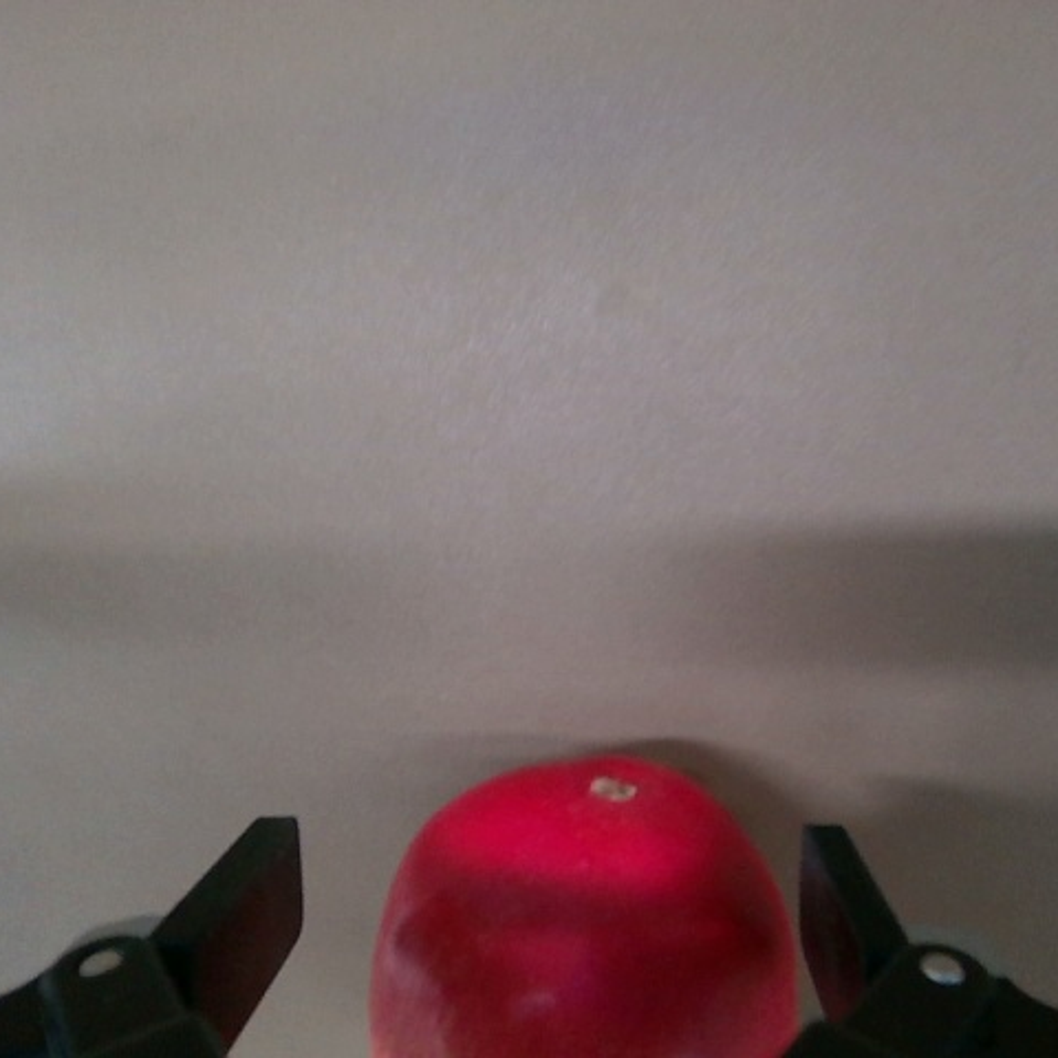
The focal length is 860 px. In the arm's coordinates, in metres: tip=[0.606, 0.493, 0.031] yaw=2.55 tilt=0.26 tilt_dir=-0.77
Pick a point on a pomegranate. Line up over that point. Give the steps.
Pomegranate: at (585, 909)
Spot straight below the gripper: (557, 842)
Error right in the picture ≈ 0.011 m
Error up in the picture ≈ -0.001 m
Picture right, in the arm's axes = (cos(yaw), sin(yaw)) = (cos(2.55), sin(2.55)) = (-0.830, 0.558)
Picture up, in the arm's axes = (-sin(yaw), cos(yaw)) = (-0.558, -0.830)
Move = error right × picture right + error up × picture up = 0.011 × (-0.830, 0.558) + (-0.001) × (-0.558, -0.830) = (-0.009, 0.007) m
New position = tip + move = (0.606, 0.493) + (-0.009, 0.007) = (0.597, 0.500) m
Distance to move = √((-0.009)² + 0.007²) = 0.011 m
Lined up before moving (within 0.02 m)? 0.011 < 0.02, so yes
